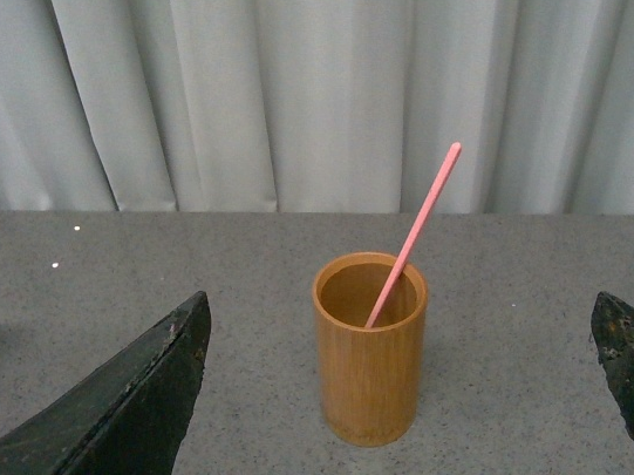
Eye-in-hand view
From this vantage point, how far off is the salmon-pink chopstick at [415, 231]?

33.6 cm

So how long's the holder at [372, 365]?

14.7 cm

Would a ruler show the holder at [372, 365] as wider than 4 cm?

Yes

